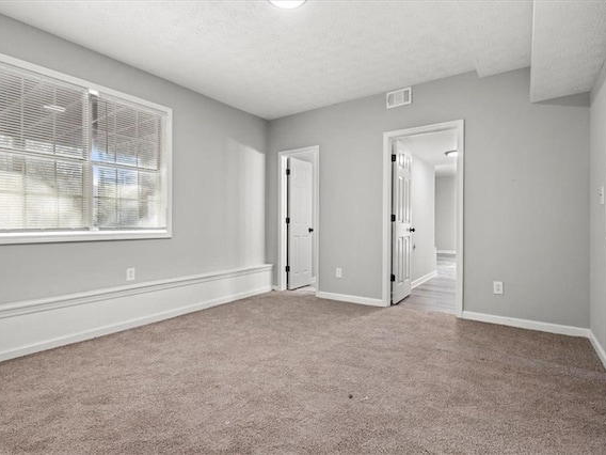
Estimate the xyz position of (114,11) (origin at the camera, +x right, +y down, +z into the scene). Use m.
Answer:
(-1.38, -1.59, 2.50)

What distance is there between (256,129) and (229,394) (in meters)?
3.81

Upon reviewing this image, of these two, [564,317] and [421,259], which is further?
[421,259]

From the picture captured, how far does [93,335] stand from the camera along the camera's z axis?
9.86 ft

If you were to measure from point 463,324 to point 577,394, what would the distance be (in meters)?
1.35

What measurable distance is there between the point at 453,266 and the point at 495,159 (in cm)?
522

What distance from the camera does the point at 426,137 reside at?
485cm

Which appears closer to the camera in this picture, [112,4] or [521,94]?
[112,4]

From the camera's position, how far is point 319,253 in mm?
4526

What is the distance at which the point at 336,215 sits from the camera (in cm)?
438

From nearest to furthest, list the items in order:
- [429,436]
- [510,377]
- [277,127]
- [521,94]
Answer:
[429,436]
[510,377]
[521,94]
[277,127]

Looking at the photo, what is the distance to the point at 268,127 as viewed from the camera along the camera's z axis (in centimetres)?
508

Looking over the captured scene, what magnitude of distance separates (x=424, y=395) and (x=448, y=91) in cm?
304

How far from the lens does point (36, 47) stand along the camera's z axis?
2750 millimetres

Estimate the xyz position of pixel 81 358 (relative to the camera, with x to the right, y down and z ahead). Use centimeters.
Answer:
(-165, 97, 254)

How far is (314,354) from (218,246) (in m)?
2.21

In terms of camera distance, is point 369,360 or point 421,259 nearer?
point 369,360

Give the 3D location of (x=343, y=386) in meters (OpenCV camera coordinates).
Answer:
(0.25, 0.97, 2.03)

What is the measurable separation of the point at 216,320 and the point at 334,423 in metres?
2.11

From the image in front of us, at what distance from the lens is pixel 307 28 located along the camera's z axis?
2664 mm

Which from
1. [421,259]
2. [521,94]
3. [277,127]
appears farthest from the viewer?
[421,259]

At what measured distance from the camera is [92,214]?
311 centimetres

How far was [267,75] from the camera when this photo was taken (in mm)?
3536
